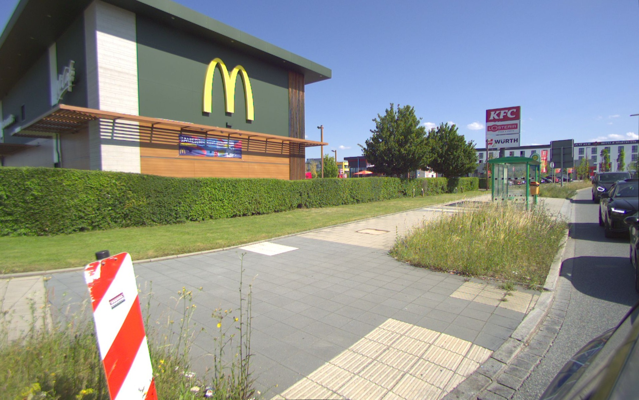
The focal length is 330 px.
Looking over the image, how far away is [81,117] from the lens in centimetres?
1403

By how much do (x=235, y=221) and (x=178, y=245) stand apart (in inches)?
156

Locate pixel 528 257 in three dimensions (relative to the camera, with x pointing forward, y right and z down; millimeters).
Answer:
(6367, 4098, 1130)

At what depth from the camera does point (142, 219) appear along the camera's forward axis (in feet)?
32.9

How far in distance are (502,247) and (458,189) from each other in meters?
26.0

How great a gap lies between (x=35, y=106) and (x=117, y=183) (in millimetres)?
18300

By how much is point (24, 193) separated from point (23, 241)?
1.30 m

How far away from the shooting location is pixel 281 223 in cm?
1078

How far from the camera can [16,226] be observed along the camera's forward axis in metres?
8.37

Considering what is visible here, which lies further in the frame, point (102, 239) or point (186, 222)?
point (186, 222)

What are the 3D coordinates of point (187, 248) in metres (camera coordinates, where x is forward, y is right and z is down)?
(6.95, -2.68, 1.06)

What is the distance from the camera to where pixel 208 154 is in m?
18.0

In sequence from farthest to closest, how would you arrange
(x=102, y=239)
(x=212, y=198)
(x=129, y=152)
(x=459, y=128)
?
(x=459, y=128) > (x=129, y=152) > (x=212, y=198) > (x=102, y=239)

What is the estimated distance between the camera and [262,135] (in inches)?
780

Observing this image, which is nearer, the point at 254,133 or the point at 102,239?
the point at 102,239

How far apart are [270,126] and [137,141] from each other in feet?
27.6

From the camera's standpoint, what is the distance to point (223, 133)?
1877cm

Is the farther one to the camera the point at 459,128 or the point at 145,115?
the point at 459,128

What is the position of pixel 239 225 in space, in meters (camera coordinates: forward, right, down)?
(10.41, -2.39, 0.87)

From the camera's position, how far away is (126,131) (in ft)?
48.9

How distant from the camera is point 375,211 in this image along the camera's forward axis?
14.2 metres

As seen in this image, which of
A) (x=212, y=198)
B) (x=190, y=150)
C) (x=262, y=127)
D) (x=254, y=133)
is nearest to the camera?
(x=212, y=198)

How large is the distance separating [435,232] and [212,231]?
5820mm
